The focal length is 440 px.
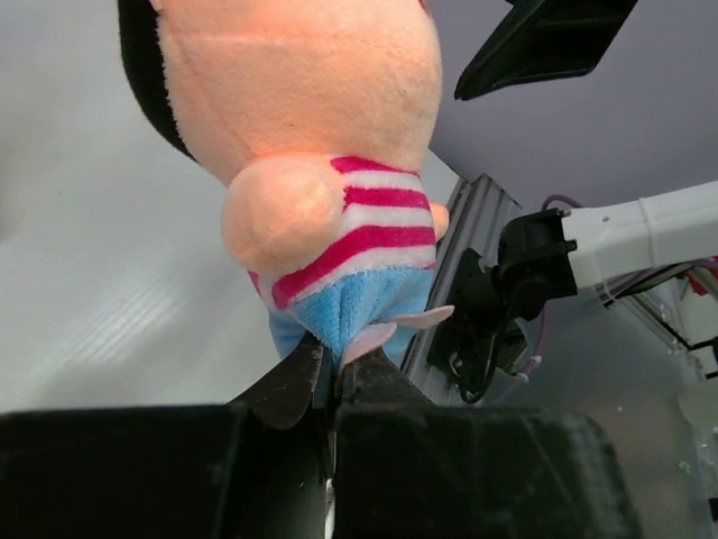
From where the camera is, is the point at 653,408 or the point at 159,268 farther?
the point at 653,408

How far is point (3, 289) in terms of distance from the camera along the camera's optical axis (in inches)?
10.82

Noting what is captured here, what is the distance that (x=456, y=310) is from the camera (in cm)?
50.3

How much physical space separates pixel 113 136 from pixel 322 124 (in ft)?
1.128

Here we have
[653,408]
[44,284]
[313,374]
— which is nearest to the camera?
[313,374]

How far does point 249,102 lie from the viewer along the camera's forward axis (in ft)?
0.344

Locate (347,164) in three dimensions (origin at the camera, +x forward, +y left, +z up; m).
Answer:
(0.114, 0.004, 0.029)

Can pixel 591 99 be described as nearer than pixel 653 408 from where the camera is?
Yes

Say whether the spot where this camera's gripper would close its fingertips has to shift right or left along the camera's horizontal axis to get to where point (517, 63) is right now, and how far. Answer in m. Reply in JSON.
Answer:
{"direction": "right", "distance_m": 0.068}

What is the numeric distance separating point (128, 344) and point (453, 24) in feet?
1.910

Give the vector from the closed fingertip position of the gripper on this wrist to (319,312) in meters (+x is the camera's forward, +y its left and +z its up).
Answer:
(-0.042, 0.005, 0.007)

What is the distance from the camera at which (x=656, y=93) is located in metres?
0.568

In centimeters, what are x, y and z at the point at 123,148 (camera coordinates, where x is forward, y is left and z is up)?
(37.4, 20.5, 10.9)

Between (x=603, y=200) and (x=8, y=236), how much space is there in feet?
2.412

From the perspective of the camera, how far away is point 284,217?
99 mm

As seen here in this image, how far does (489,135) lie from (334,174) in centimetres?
64.4

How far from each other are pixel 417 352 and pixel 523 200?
40.9 centimetres

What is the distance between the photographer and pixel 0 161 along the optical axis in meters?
0.312

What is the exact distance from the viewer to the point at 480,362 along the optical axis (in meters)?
0.470

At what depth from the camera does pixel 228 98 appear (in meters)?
0.105

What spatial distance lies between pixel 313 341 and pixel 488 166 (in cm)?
67.2

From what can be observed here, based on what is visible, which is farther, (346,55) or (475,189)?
(475,189)

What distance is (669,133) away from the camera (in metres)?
0.591

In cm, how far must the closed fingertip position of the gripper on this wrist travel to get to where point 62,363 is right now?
22.4

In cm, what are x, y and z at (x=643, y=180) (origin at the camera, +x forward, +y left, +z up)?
(64.2, -41.6, 14.1)

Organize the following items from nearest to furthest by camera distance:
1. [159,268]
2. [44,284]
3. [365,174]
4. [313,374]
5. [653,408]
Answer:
[313,374]
[365,174]
[44,284]
[159,268]
[653,408]

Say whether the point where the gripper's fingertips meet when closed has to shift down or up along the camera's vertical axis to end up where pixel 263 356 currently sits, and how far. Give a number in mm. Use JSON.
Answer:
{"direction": "down", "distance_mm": 49}
